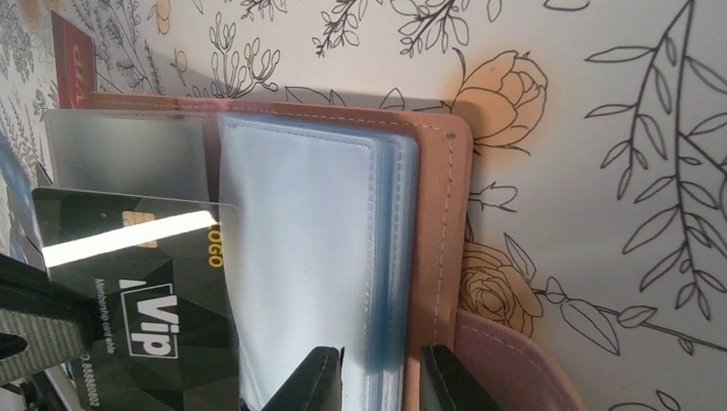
How far is the surface at (275, 146) from me, looking through this camera?
A: 301mm B: 107mm C: 179mm
B
Camera distance of the surface at (5, 110)?
A: 162mm B: 707mm C: 339mm
C
Tell me the distance from the viewpoint to the surface at (432, 34).
A: 85mm B: 53mm C: 33mm
A
So how far away from us is the surface at (95, 40) in this picture?
A: 94mm B: 45mm C: 198mm D: 22mm
C
What depth would a depth sensor at the camera report for the surface at (603, 15)?
A: 65mm B: 41mm
A
Which one is more distant from the lens: the surface at (284, 107) or the surface at (204, 30)?
A: the surface at (284, 107) B: the surface at (204, 30)
B
Between the surface at (5, 110) and the surface at (603, 15), how far is it?
A: 415mm B: 720mm C: 1246mm
A
Estimate the distance that separates the surface at (284, 107) and the surface at (275, 146). I need it in mm.
16mm
